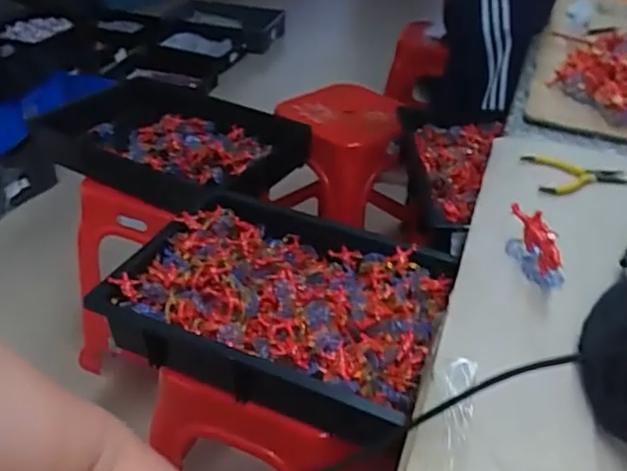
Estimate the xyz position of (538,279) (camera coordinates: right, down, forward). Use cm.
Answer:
(21.0, 4.1, 55.6)

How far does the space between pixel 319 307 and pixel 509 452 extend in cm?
41.3

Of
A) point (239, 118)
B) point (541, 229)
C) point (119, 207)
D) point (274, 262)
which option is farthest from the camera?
point (239, 118)

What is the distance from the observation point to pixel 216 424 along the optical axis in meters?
0.771

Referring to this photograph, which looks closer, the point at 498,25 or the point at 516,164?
the point at 516,164

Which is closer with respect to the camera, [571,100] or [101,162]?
[571,100]

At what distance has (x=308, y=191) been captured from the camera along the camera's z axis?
1772 mm

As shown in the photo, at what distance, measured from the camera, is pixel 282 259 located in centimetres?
84.9

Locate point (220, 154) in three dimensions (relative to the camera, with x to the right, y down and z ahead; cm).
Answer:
(-17.7, -15.5, 114.2)

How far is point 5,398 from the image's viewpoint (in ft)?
0.828

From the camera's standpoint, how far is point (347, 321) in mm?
754

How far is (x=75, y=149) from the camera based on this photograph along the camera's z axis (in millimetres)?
1114

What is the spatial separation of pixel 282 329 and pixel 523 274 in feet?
1.057

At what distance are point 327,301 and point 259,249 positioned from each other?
0.459ft

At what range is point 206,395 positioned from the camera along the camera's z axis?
75.6 centimetres

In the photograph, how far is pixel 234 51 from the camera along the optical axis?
2.672 m

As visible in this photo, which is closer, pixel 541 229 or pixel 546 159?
pixel 541 229

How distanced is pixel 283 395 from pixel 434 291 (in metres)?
0.253

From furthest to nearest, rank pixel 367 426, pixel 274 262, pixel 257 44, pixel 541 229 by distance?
pixel 257 44
pixel 274 262
pixel 367 426
pixel 541 229

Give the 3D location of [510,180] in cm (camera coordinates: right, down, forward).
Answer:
(23.2, -6.4, 70.3)

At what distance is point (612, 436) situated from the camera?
0.402 meters

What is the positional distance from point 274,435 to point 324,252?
0.284 m

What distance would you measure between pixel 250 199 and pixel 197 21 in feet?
6.917
